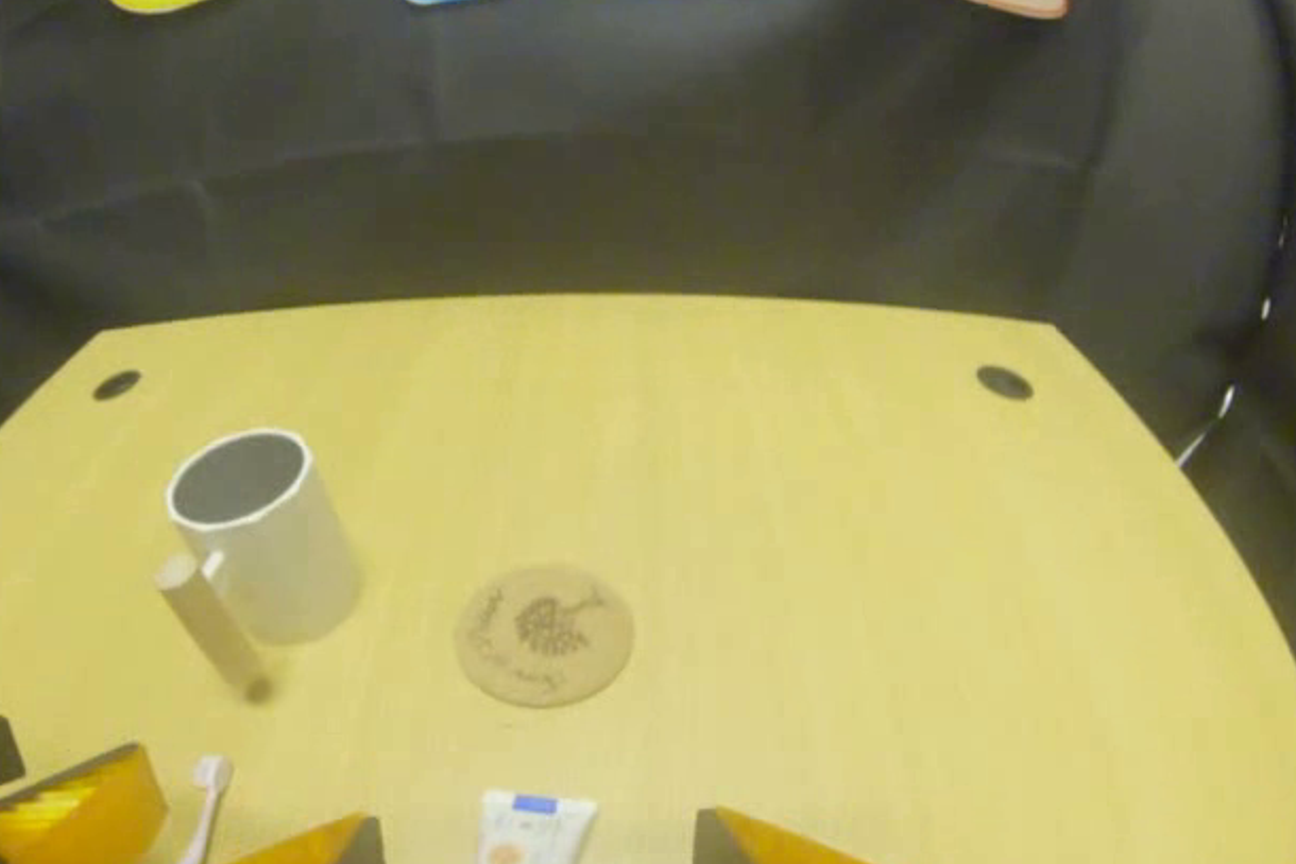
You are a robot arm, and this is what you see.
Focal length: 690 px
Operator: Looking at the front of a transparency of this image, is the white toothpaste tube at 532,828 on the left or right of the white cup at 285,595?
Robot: Right
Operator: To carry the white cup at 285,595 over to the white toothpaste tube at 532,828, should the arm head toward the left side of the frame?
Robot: No
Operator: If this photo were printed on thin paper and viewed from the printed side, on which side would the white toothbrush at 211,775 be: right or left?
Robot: Left
